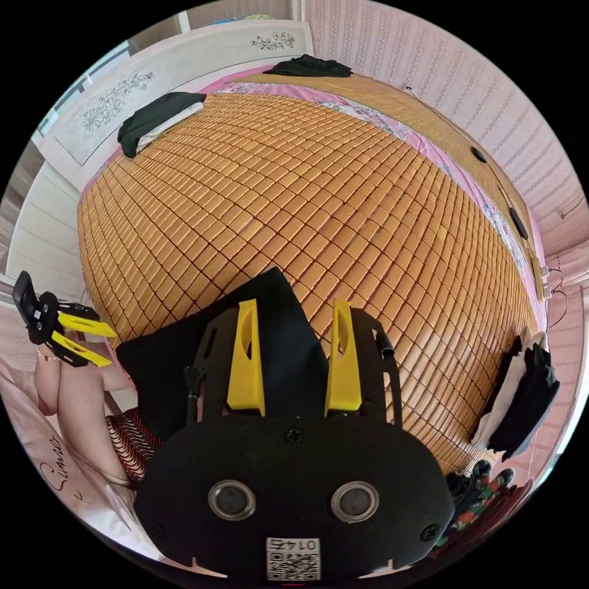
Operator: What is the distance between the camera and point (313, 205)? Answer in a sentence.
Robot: From the viewpoint of this photo, point (313, 205) is 10.3 in away.
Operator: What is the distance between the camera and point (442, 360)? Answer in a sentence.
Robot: From the viewpoint of this photo, point (442, 360) is 8.7 in away.
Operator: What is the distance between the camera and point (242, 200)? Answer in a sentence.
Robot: From the viewpoint of this photo, point (242, 200) is 10.3 in away.
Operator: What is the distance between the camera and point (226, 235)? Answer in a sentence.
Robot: From the viewpoint of this photo, point (226, 235) is 9.9 in away.
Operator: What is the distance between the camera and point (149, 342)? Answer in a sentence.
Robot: From the viewpoint of this photo, point (149, 342) is 8.2 in away.
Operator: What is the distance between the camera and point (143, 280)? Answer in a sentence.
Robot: From the viewpoint of this photo, point (143, 280) is 9.2 in away.
